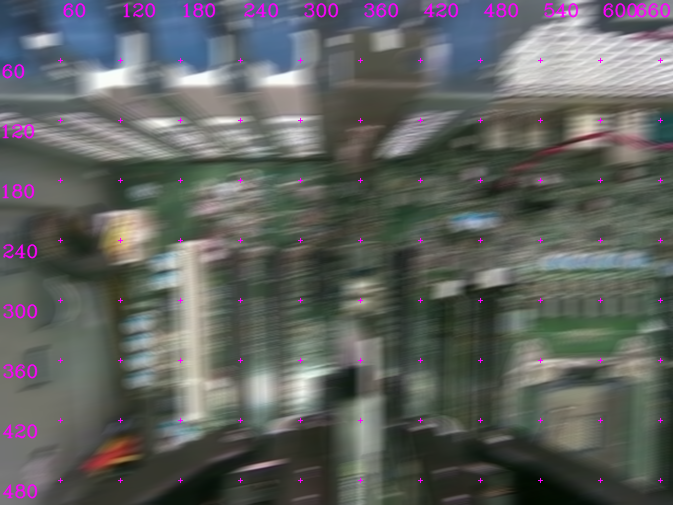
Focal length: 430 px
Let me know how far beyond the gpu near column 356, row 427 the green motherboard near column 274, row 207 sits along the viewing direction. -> Around 0.088 m, I think.
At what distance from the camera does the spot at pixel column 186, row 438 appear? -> Somewhere near 0.214 m.
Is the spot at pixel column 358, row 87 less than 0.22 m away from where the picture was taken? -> yes
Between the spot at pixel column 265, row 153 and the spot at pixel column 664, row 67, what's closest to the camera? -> That would be the spot at pixel column 664, row 67.
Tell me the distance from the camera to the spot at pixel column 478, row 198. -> It's roughly 0.217 m from the lens.
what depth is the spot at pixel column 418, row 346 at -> 0.220 m, roughly.
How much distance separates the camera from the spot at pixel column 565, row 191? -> That's 0.218 m.
